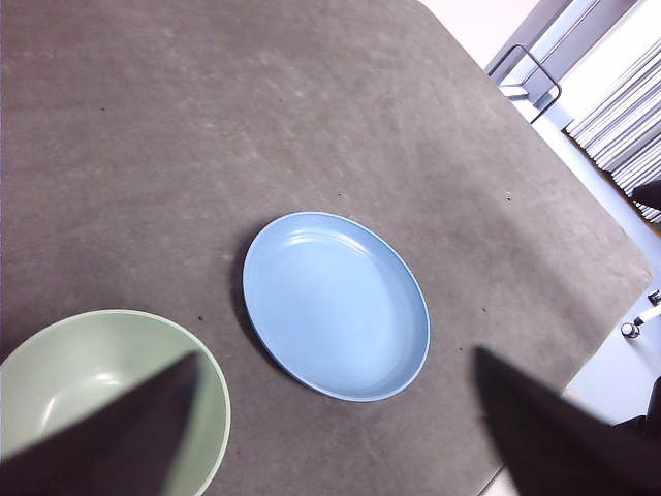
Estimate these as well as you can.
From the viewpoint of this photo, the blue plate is 0.47 m away.
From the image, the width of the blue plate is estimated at 0.20 m.
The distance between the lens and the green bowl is 0.32 m.
